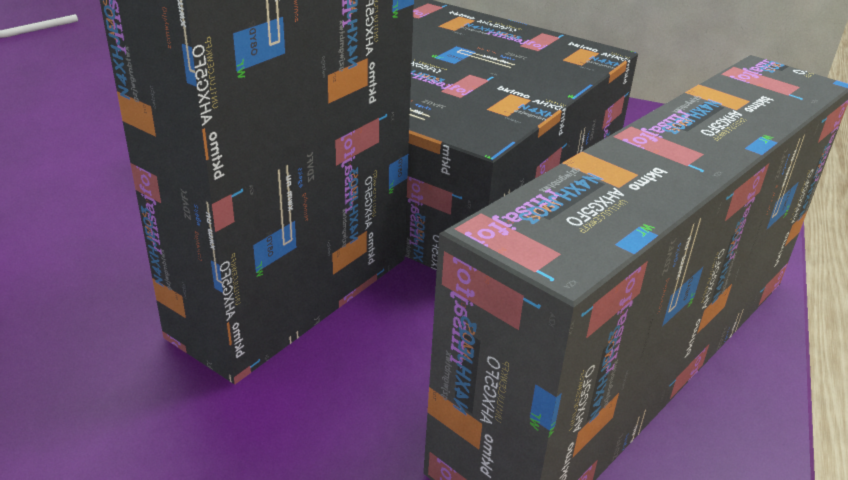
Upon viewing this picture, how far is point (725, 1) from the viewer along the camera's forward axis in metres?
0.479

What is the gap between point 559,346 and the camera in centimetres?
18.0

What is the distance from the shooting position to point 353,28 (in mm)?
253

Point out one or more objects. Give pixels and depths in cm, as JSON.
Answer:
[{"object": "box", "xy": [619, 275], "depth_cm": 18.4}]

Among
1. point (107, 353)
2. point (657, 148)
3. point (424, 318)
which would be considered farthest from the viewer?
point (424, 318)

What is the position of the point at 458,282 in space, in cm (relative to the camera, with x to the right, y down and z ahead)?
(0.9, 1.1, 19.5)

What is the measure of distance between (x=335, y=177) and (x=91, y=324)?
110 mm

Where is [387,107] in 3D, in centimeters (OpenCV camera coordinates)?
(-1.3, -4.8, 28.4)

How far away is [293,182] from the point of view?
0.257 m

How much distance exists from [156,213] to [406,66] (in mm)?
101

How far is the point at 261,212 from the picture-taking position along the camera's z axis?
249mm

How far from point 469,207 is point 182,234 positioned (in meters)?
0.110

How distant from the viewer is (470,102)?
32.9 centimetres

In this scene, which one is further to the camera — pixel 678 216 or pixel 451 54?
pixel 451 54

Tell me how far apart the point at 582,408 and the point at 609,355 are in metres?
0.016

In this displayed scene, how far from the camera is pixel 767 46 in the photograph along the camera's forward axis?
0.483 meters

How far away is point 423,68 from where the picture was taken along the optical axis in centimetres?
35.8

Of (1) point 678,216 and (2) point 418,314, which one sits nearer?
(1) point 678,216
